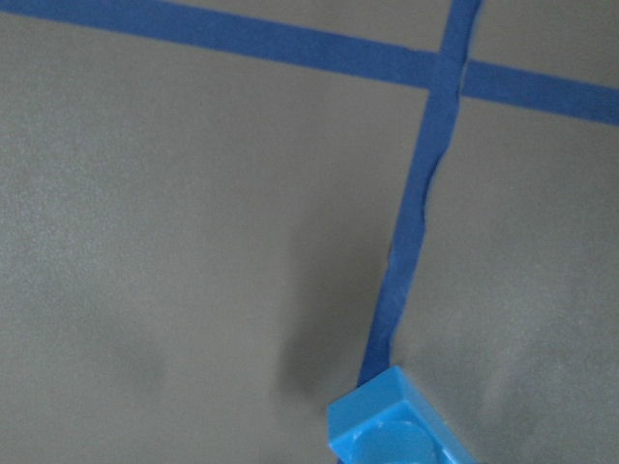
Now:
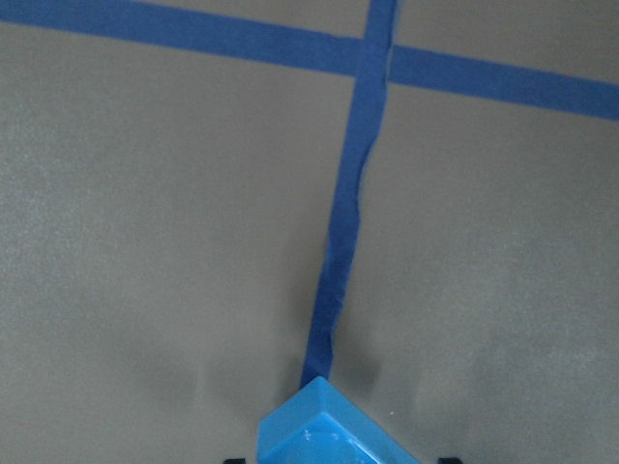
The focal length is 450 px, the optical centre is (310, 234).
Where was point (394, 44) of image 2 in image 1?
[469, 59]
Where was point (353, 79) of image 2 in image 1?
[427, 91]
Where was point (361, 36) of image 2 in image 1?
[437, 50]
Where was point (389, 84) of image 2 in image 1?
[462, 97]
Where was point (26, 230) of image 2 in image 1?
[107, 227]
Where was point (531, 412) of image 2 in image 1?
[586, 430]
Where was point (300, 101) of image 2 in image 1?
[374, 112]
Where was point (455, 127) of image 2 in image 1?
[525, 140]
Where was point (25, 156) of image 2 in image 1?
[112, 157]
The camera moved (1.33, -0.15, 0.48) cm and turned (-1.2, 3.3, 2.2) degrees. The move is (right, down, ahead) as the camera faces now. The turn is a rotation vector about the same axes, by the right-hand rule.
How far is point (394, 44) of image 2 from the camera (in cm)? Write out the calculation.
In image 1: (469, 59)
Lens distortion: small
With the camera's turn undone = (469, 59) rotated by (1.2, -3.3, -2.2) degrees = (435, 46)
Parallax in x = 435 - 394 = 41 px
Pixels from centre = 435 - 310 = 125 px
Depth = (focal length · move right - pixels from centre · move ahead) / parallax = (450 · 1.33 - 125 · 0.48) / 41 = (598.5 - 60) / 41 = 538.5 / 41 = 13.1 cm
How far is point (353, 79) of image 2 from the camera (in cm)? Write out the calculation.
In image 1: (427, 91)
Lens distortion: small
With the camera's turn undone = (427, 91) rotated by (1.2, -3.3, -2.2) degrees = (395, 79)
Parallax in x = 395 - 353 = 42 px
Pixels from centre = 395 - 310 = 85 px
Depth = (focal length · move right - pixels from centre · move ahead) / parallax = (450 · 1.33 - 85 · 0.48) / 42 = (598.5 - 40.8) / 42 = 557.7 / 42 = 13.3 cm
